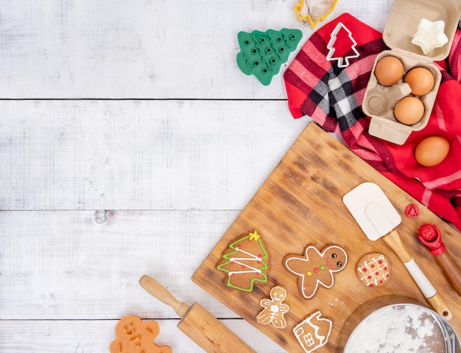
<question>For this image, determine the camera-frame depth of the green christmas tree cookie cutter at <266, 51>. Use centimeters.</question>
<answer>103.0cm.</answer>
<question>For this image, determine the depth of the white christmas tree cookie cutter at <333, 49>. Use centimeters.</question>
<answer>103.1cm.</answer>
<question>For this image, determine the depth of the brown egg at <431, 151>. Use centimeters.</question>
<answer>100.6cm.</answer>
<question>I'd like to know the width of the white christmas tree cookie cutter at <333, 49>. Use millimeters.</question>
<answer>48mm.</answer>
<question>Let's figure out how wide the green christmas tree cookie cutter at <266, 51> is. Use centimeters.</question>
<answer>7.8cm.</answer>
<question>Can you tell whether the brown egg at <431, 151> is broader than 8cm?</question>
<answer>No.</answer>
